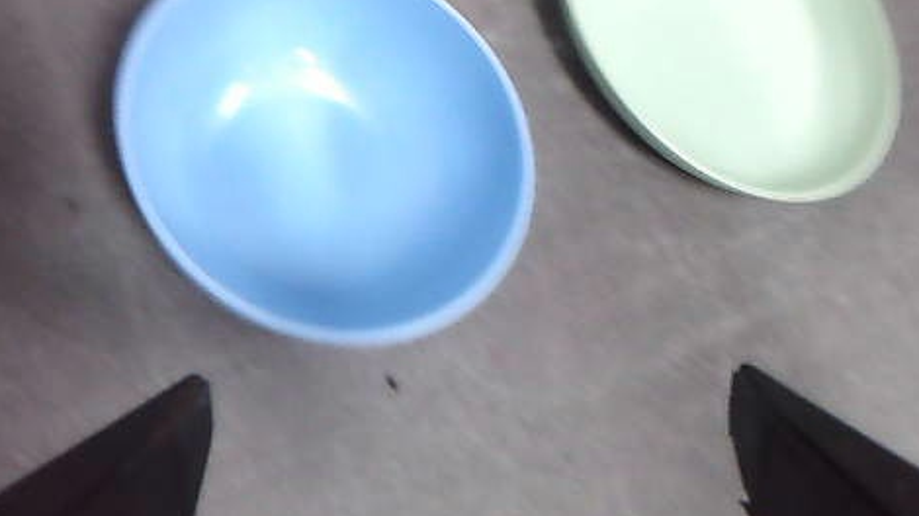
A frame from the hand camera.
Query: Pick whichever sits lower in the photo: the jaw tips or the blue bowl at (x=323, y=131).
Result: the jaw tips
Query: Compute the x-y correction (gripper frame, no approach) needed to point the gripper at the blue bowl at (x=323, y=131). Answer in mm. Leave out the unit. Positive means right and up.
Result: -58, -29
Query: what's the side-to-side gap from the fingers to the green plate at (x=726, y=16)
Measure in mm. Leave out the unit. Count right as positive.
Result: 130
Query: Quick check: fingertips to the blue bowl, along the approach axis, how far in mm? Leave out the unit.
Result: 219
